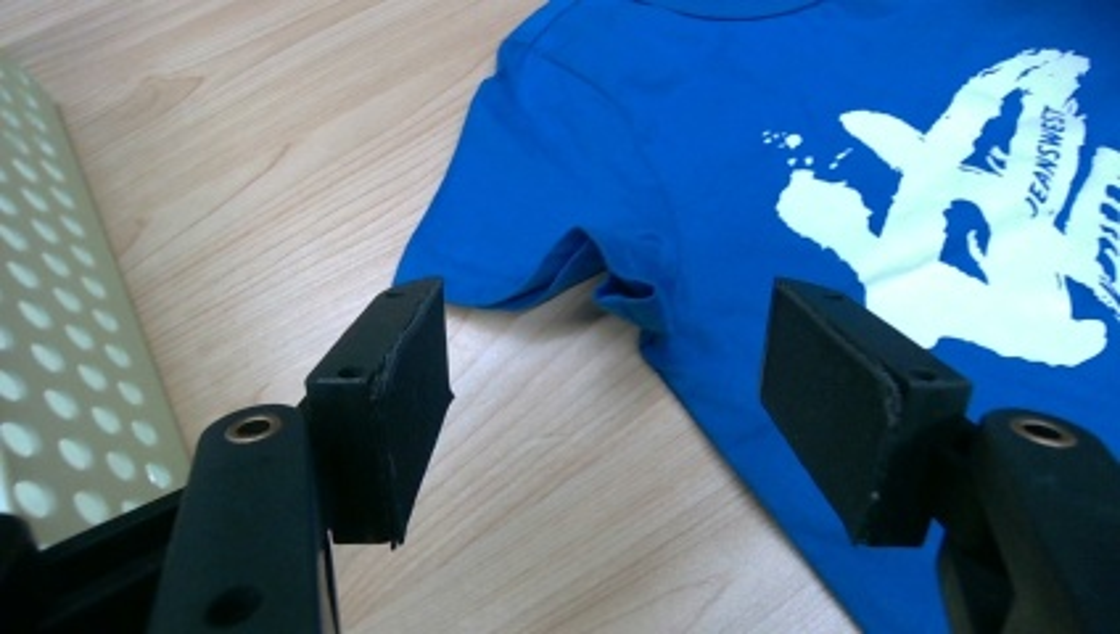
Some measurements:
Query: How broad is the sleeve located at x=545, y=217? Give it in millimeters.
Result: 95 mm
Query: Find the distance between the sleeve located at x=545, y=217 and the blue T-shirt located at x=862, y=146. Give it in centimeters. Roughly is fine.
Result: 13 cm
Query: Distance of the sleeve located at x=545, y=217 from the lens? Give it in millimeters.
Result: 219 mm
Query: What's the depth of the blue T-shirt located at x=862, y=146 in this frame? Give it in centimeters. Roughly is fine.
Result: 22 cm
